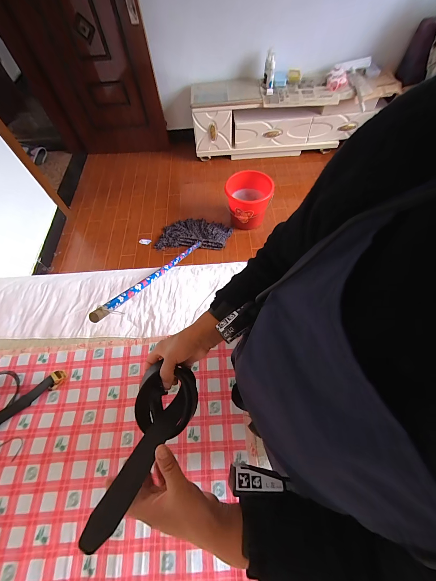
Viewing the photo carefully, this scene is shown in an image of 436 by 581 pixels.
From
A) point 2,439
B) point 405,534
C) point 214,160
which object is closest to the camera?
point 405,534

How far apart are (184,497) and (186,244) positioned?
1.465m

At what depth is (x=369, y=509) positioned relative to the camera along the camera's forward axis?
0.171 metres

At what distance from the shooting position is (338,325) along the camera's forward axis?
0.145 m

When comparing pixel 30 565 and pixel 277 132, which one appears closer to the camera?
pixel 30 565

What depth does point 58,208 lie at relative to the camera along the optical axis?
1746mm

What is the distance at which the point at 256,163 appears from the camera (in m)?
2.000

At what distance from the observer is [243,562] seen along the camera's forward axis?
0.262 metres

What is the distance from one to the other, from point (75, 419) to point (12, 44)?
8.444 feet

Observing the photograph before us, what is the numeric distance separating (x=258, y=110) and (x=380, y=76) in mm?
784

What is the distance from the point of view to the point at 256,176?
1.537 metres

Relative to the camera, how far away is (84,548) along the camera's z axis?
9.46 inches

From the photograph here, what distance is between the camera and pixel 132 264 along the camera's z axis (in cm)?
161.6

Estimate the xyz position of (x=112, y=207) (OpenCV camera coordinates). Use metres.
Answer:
(-0.836, -0.663, 1.922)

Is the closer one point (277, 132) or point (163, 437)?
point (163, 437)

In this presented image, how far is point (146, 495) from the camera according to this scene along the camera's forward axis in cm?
31.4

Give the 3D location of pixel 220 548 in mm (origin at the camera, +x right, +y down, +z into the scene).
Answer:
(3, 285, 267)

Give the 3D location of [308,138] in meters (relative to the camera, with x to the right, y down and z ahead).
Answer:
(0.677, -1.142, 1.814)

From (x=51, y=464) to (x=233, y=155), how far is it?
2129 mm

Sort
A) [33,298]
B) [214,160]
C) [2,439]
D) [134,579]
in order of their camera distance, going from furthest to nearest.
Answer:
[214,160], [33,298], [2,439], [134,579]

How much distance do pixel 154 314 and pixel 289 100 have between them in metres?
1.658

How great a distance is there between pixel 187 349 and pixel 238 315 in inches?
3.93
